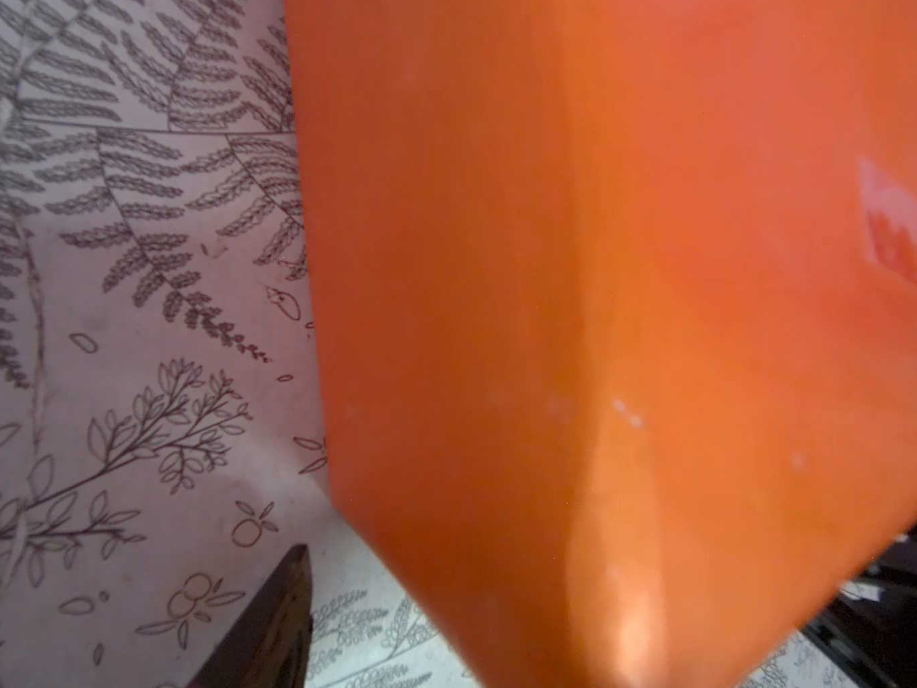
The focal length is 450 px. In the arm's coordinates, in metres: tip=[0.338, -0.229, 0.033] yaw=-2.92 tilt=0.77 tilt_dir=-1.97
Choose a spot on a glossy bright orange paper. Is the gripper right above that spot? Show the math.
Glossy bright orange paper: pixel (635, 97)
Spot straight below the gripper: (373, 535)
Gap right in the image: about -0.007 m, ignoring height (the point only appears right of the landing spot because of the viewpoint)
Gap up in the image: about 0.064 m
Image right, in the arm's axes = (cos(yaw), sin(yaw)) = (cos(-2.92), sin(-2.92)) = (-0.976, -0.220)
Image up, in the arm's axes = (-sin(yaw), cos(yaw)) = (0.220, -0.976)
Move = gap right * image right + gap up * image up = -0.007 * (-0.976, -0.220) + 0.064 * (0.220, -0.976) = (0.021, -0.061) m
New position = tip + move = (0.338, -0.229) + (0.021, -0.061) = (0.359, -0.290) m
Distance to move = sqrt(0.021^2 + (-0.061)^2) = 0.065 m
Lined up (within 0.02 m)? 0.065 >= 0.02, so no
